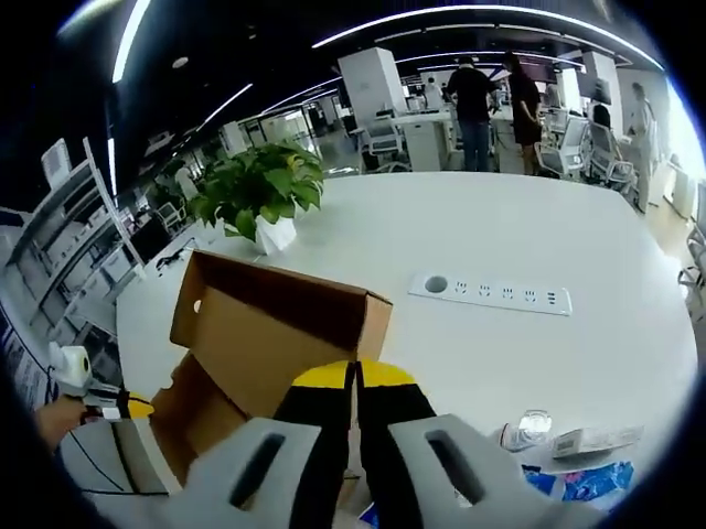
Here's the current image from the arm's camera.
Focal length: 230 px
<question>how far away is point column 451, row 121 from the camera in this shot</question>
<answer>2.25 m.</answer>
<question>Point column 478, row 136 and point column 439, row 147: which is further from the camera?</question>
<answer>Point column 439, row 147.</answer>
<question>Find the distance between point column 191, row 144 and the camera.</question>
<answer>4.51 m.</answer>
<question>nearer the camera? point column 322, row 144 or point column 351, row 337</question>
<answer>Point column 351, row 337.</answer>
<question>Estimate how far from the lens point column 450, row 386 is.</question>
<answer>0.24 m.</answer>
